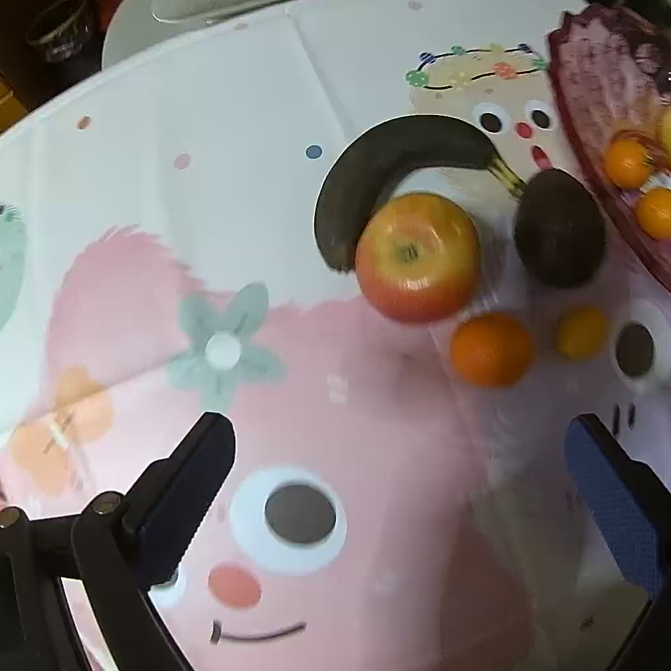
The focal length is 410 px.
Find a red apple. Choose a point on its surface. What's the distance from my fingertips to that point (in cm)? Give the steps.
Where the fingertips would meet: pixel (394, 410), depth ≈ 13.1 cm
Red apple: pixel (418, 256), depth ≈ 18.8 cm
Forward = object depth - fingertip depth = 18.8 - 13.1 = 5.7 cm
Right of the fingertips ≈ 1.1 cm
Down from the fingertips ≈ -5.7 cm
Distance = √(forward² + right² + down²) = √(5.7² + 1.1² + (-5.7)²) = 8.1 cm
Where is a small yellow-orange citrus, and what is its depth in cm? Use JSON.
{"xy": [580, 330], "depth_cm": 22.3}
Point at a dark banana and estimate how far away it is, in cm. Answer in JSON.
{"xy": [384, 159], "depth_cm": 22.3}
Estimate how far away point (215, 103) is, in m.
0.244
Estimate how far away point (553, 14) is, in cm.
31.2
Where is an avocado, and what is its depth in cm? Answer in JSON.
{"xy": [561, 229], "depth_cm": 20.6}
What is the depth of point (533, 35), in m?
0.299
